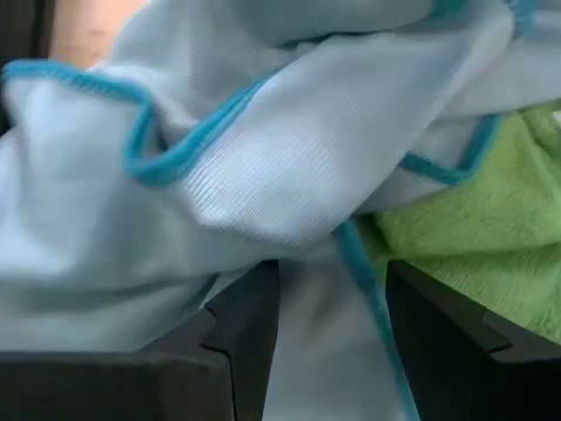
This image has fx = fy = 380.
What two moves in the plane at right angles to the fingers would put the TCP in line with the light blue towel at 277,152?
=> left 16 mm, then up 38 mm
